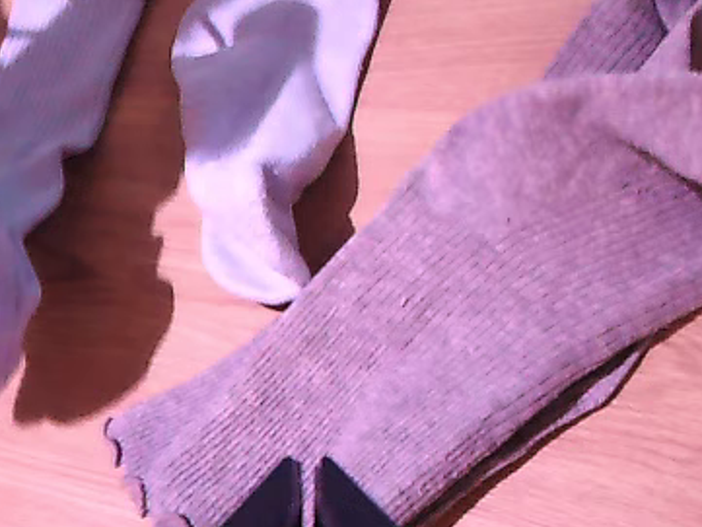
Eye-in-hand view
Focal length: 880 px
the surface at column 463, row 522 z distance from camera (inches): 9.3
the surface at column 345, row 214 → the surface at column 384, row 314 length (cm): 5.0
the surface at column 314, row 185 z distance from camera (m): 0.307
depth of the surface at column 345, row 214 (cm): 29.7
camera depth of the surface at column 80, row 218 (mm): 335
